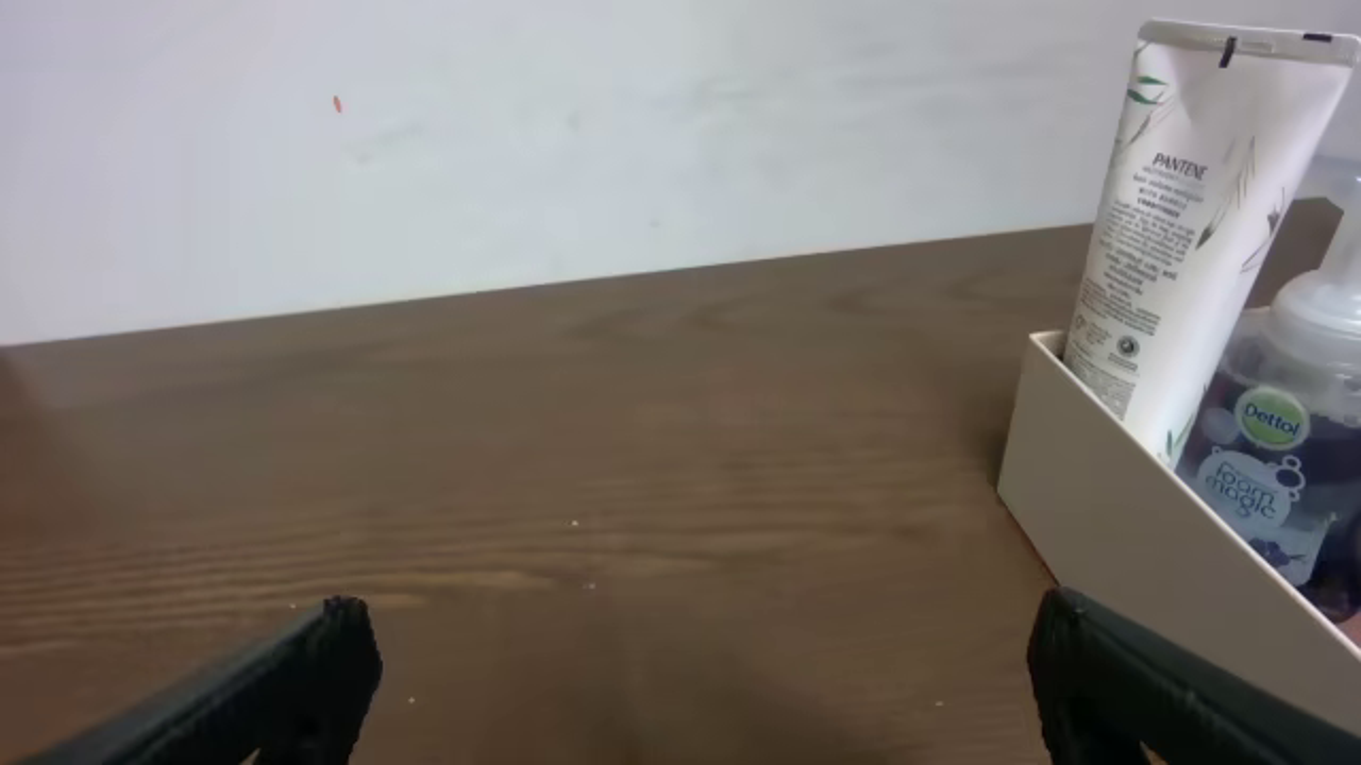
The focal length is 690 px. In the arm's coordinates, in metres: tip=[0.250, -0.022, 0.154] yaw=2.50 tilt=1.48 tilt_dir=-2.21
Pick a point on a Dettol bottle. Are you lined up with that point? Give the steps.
Dettol bottle: pixel (1287, 428)
Going straight down, the gripper lands: below the image
Offset right in the image ≈ 0.209 m
Offset up in the image ≈ 0.134 m
Image right, in the arm's axes = (cos(yaw), sin(yaw)) = (cos(2.50), sin(2.50)) = (-0.801, 0.598)
Image up, in the arm's axes = (-sin(yaw), cos(yaw)) = (-0.598, -0.801)
Move = offset right × image right + offset up × image up = 0.209 × (-0.801, 0.598) + 0.134 × (-0.598, -0.801) = (-0.248, 0.018) m
Goal = tip + move = (0.250, -0.022) + (-0.248, 0.018) = (0.002, -0.004) m
Length of the move = √((-0.248)² + 0.018²) = 0.249 m
Lined up (within 0.02 m)? 0.249 ≥ 0.02, so no
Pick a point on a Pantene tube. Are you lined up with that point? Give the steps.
Pantene tube: pixel (1181, 194)
Going straight down, the gripper lands: below the image
Offset right in the image ≈ 0.159 m
Offset up in the image ≈ 0.153 m
Image right, in the arm's axes = (cos(yaw), sin(yaw)) = (cos(2.50), sin(2.50)) = (-0.801, 0.598)
Image up, in the arm's axes = (-sin(yaw), cos(yaw)) = (-0.598, -0.801)
Move = offset right × image right + offset up × image up = 0.159 × (-0.801, 0.598) + 0.153 × (-0.598, -0.801) = (-0.219, -0.027) m
Goal = tip + move = (0.250, -0.022) + (-0.219, -0.027) = (0.031, -0.049) m
Length of the move = √((-0.219)² + (-0.027)²) = 0.221 m
Lined up (within 0.02 m)? 0.221 ≥ 0.02, so no
